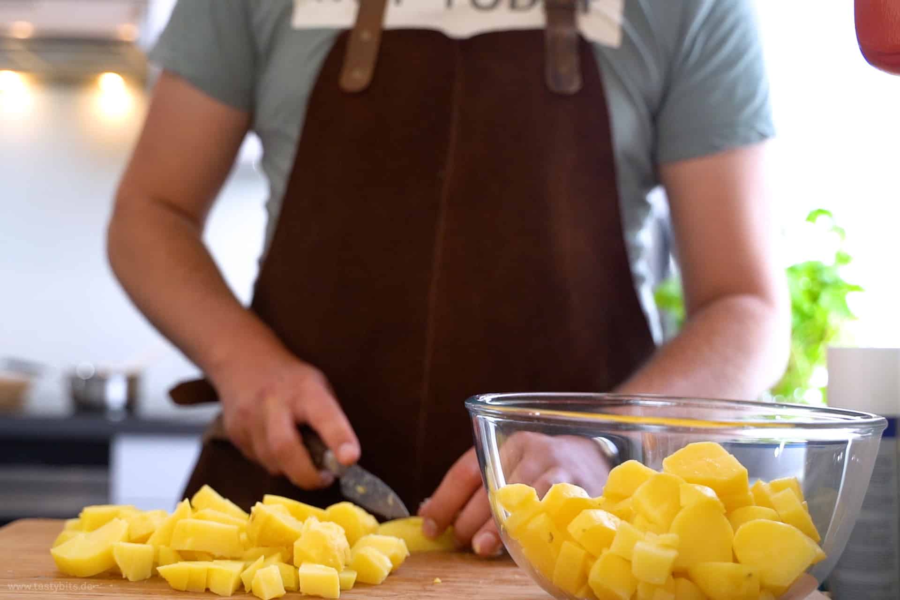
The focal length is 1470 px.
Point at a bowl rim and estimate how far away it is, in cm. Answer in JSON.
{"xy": [581, 417], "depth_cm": 81.5}
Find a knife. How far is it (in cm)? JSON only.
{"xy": [355, 480], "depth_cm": 106.5}
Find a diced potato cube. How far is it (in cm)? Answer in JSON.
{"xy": [774, 551], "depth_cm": 79.2}
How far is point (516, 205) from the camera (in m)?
1.23
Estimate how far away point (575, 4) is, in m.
1.25
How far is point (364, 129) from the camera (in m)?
1.24
